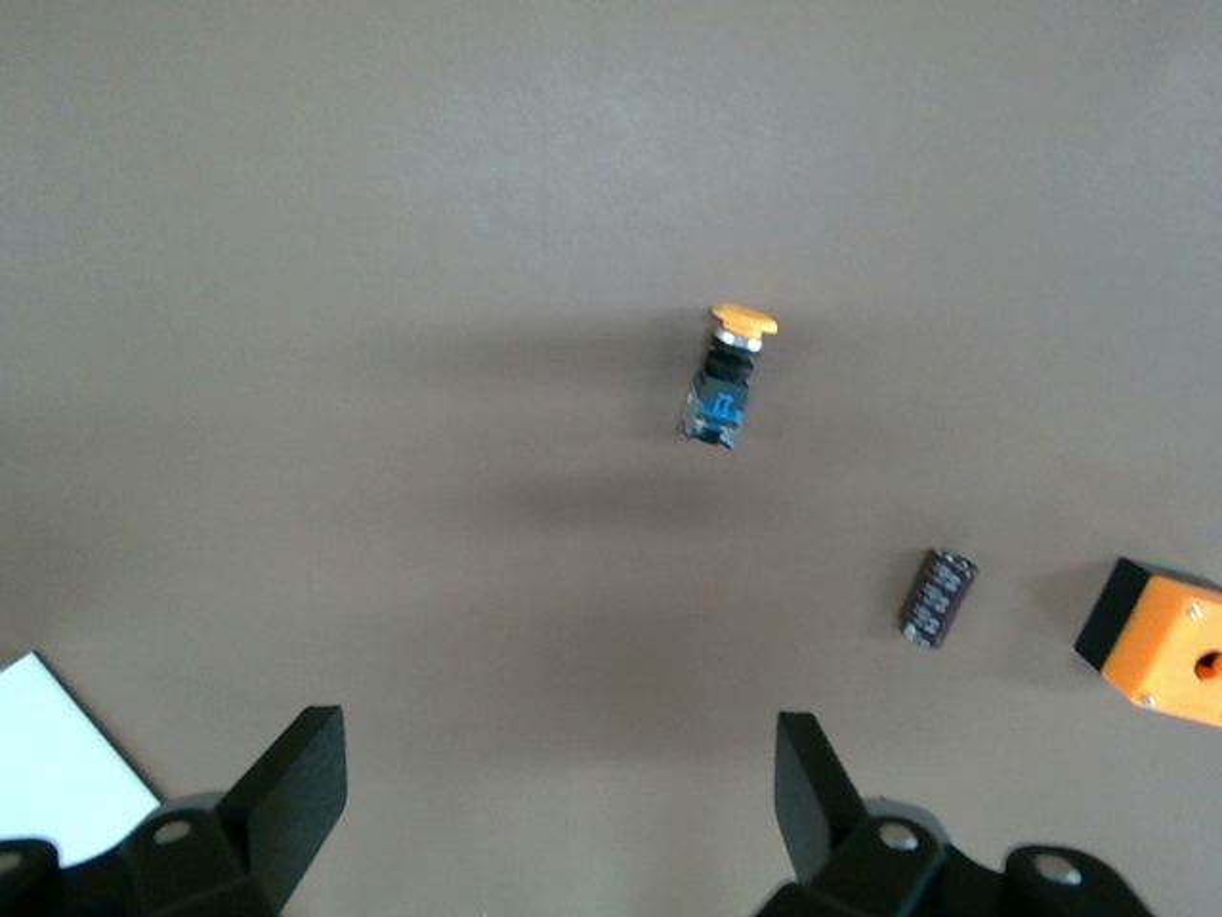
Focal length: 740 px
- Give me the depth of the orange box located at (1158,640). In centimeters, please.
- 45.7 centimeters or so.
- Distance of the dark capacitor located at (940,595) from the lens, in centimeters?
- 48.6 centimeters.
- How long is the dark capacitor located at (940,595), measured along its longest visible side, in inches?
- Approximately 2.6 inches.
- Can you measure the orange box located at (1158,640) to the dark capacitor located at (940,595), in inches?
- About 5.1 inches, straight-line.
